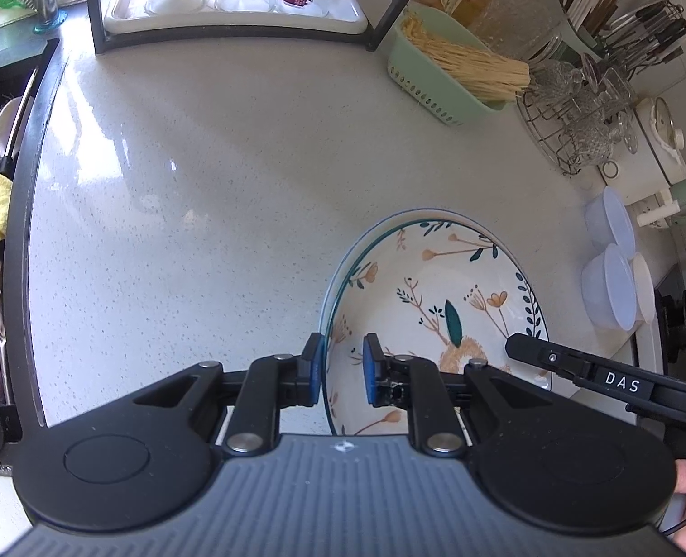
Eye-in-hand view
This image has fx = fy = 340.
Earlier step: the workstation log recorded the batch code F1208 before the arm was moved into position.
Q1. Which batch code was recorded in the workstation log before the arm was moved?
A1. F1208

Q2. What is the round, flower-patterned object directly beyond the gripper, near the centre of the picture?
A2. A decorated plate

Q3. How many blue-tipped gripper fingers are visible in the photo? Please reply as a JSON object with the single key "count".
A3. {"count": 2}

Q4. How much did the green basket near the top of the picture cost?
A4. The price of the basket cannot be determined from the photo.

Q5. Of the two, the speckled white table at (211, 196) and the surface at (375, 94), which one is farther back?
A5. The surface at (375, 94) is more distant.

